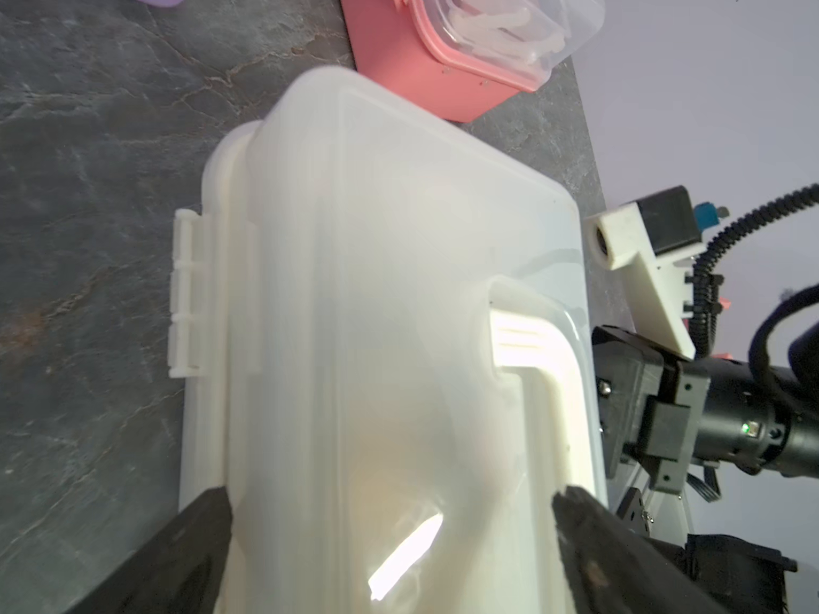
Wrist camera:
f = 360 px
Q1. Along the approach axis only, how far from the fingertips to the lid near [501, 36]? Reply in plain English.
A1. About 22.1 centimetres.

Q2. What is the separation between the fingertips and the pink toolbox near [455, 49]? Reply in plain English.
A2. Distance is 23.8 centimetres.

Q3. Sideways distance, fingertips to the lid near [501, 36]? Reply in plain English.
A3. 7.5 centimetres to the right, more or less.

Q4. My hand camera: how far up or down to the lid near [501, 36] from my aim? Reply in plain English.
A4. You need 12.9 centimetres up.

